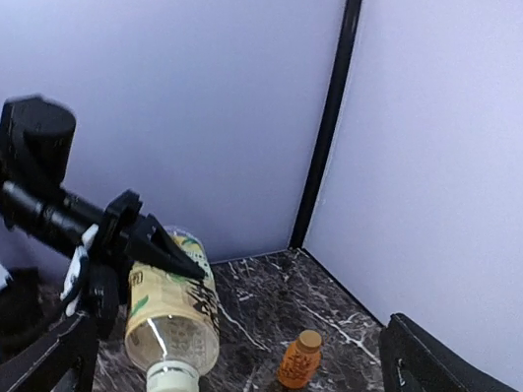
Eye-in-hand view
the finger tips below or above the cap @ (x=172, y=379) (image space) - above
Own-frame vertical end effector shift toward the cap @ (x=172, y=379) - down
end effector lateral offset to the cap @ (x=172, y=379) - left: 0.036 m
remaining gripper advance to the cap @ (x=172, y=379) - 0.028 m
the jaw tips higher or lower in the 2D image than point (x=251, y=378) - higher
